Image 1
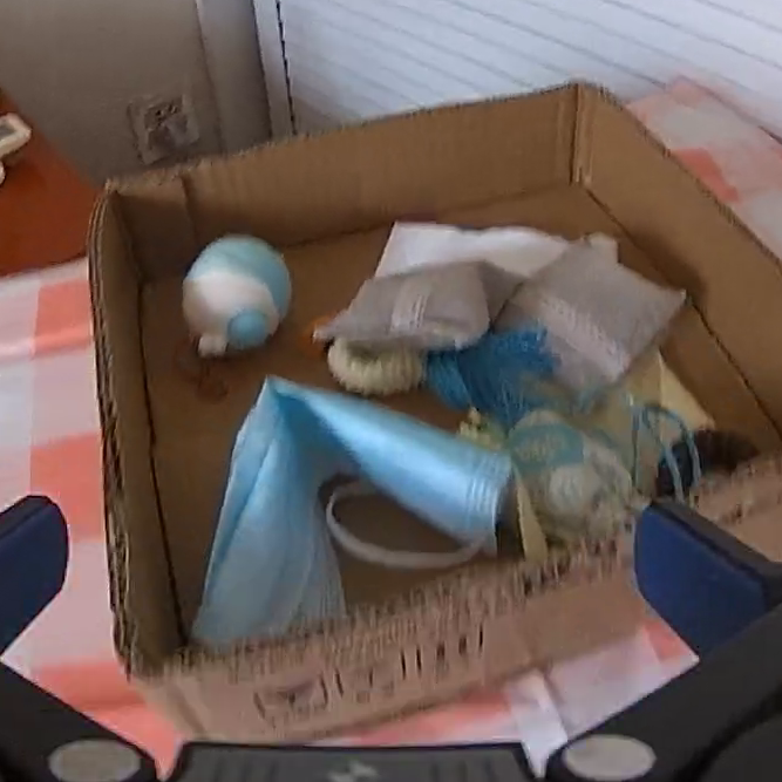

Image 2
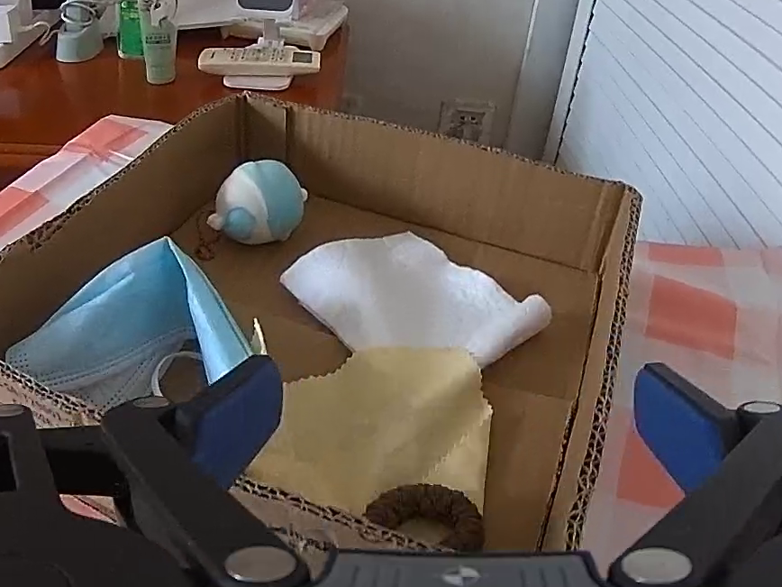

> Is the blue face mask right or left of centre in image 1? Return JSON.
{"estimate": "left"}
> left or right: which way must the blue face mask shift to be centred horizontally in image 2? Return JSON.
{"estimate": "right"}
